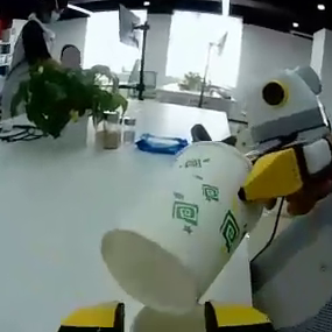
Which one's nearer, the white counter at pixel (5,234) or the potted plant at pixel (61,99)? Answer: The white counter is nearer.
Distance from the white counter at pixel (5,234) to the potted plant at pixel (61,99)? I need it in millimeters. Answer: Around 442 millimeters, point to point.
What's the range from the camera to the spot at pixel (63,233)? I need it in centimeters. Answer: The depth is 39.5 centimeters.
